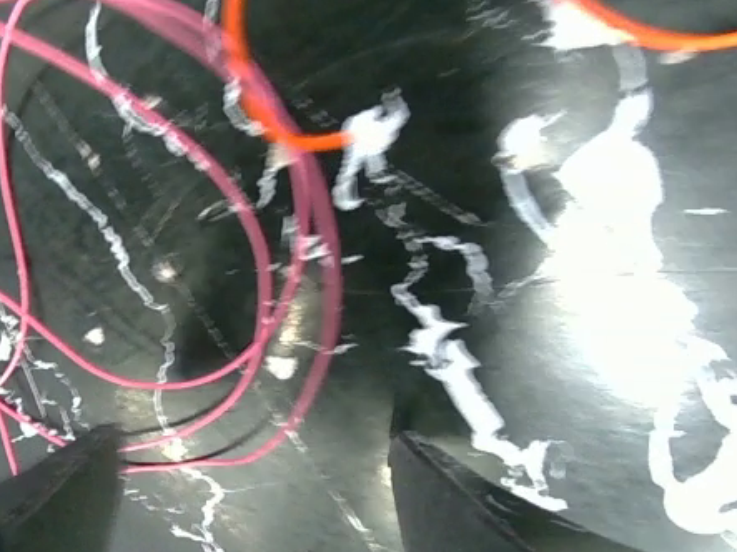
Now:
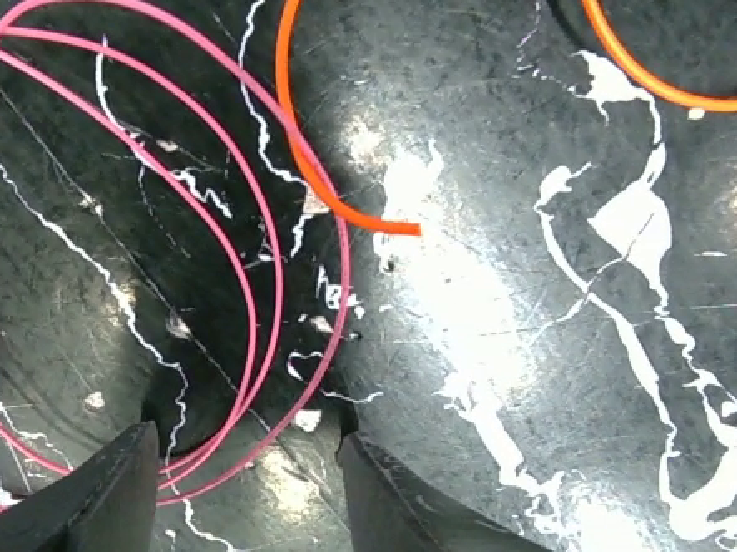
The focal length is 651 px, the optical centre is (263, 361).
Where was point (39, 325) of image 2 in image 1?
[47, 265]
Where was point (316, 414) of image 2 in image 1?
[291, 363]
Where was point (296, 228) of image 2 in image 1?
[262, 181]
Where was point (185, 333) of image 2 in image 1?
[168, 278]
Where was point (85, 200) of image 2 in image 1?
[84, 151]
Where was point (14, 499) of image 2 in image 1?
[31, 424]
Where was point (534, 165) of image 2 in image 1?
[496, 115]
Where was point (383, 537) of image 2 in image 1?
on the gripper
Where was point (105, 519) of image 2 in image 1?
on the gripper
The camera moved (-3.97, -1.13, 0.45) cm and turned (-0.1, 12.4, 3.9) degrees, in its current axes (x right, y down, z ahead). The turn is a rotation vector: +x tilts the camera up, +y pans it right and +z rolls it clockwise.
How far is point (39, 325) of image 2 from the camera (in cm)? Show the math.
In image 1: (47, 265)
Lens distortion: small
Without the rotation = (47, 265) rotated by (0.1, -12.4, -3.9) degrees = (-131, 275)
Disparity in x = -131 - 39 = -170 px
Pixels from centre = -131 - 263 = -394 px
Depth = (focal length * move right - pixels from centre * move ahead) / disparity = (651 * (-3.97) - (-394) * 0.45) / (-170) = (-2584.47 - (-177.3)) / (-170) = -2407.17 / (-170) = 14.2 cm
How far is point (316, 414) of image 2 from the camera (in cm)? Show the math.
In image 1: (291, 363)
Lens distortion: small
Without the rotation = (291, 363) rotated by (0.1, -12.4, -3.9) degrees = (149, 365)
Disparity in x = 149 - 316 = -167 px
Pixels from centre = 149 - 263 = -114 px
Depth = (focal length * move right - pixels from centre * move ahead) / disparity = (651 * (-3.97) - (-114) * 0.45) / (-167) = (-2584.47 - (-51.3)) / (-167) = -2533.17 / (-167) = 15.2 cm
